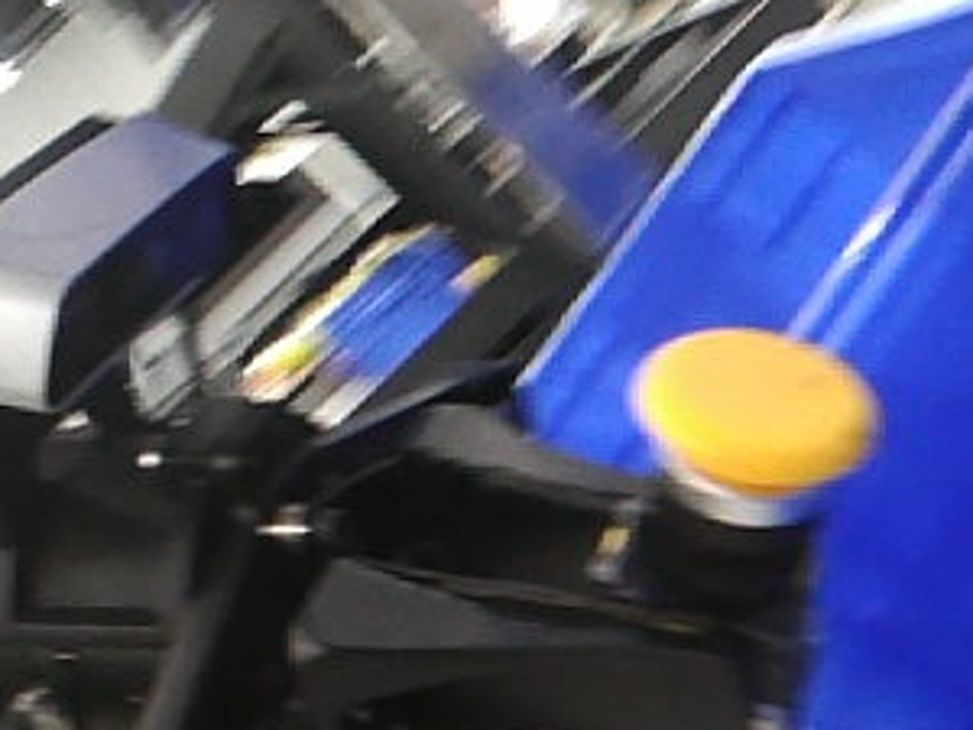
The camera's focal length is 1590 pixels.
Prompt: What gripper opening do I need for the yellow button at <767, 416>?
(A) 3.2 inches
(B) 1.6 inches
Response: (B)

